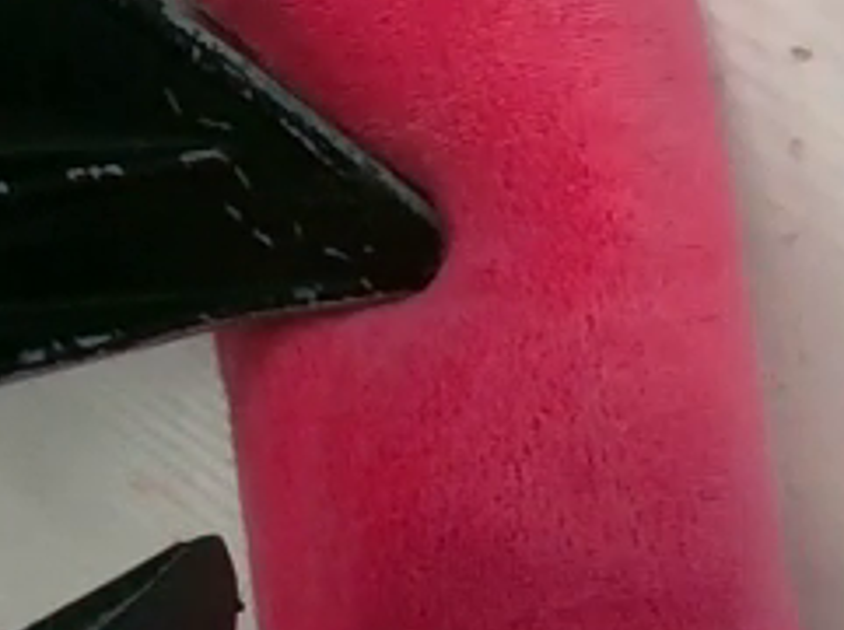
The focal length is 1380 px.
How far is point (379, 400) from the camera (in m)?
0.188
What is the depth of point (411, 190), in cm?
19.1
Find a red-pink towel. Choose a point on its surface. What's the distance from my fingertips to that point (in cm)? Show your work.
Where the fingertips would meet: pixel (589, 576), depth ≈ 14.9 cm
Red-pink towel: pixel (509, 495), depth ≈ 18.3 cm
Forward = object depth - fingertip depth = 18.3 - 14.9 = 3.4 cm
Right of the fingertips ≈ -1.1 cm
Down from the fingertips ≈ -0.7 cm
Distance = √(forward² + right² + down²) = √(3.4² + (-1.1)² + (-0.7)²) = 3.6 cm
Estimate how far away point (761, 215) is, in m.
0.237
